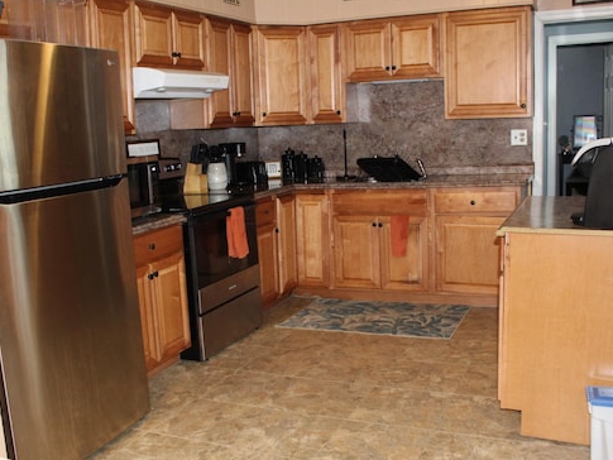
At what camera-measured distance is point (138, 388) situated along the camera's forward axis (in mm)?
3016

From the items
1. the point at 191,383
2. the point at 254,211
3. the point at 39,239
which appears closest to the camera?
the point at 39,239

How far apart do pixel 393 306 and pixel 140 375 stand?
2.25 metres

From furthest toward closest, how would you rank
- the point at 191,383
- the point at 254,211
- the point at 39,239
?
1. the point at 254,211
2. the point at 191,383
3. the point at 39,239

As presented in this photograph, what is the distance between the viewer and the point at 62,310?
2556mm

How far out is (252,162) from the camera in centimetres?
506

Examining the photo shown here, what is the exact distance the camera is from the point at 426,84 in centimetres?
513

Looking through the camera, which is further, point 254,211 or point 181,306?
point 254,211

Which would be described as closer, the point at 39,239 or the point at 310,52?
the point at 39,239

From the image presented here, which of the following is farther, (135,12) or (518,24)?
(518,24)

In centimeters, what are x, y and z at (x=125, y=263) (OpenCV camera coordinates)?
(-77, 14, 290)

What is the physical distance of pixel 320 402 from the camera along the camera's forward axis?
3.21m

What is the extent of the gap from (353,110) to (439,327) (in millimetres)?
1860

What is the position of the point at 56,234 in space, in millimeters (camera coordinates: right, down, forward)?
(-922, 16, 2512)

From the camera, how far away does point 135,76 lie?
12.1 feet

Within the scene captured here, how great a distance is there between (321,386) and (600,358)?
4.47 ft

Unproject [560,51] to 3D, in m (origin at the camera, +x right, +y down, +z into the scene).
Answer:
(2.85, -2.01, 7.64)

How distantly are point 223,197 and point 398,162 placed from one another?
137 cm

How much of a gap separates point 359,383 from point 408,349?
1.86 ft

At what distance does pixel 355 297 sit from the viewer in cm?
502

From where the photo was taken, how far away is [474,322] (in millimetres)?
4320

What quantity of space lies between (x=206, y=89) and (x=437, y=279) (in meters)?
2.02

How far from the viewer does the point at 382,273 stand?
4848 millimetres
